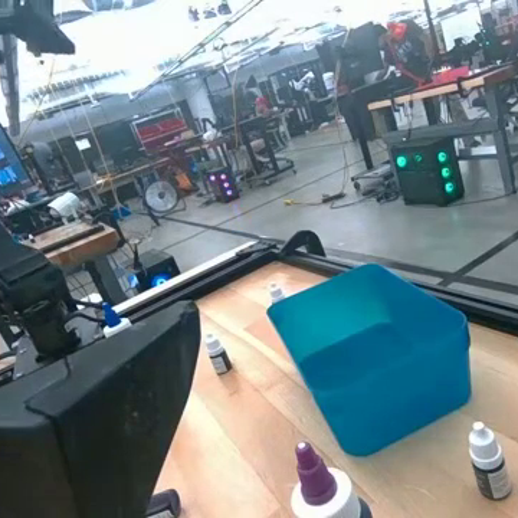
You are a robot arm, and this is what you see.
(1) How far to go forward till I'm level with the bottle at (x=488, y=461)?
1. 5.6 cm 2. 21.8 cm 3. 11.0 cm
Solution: 3
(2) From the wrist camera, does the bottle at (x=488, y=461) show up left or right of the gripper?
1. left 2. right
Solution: 2
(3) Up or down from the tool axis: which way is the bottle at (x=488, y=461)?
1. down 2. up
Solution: 1
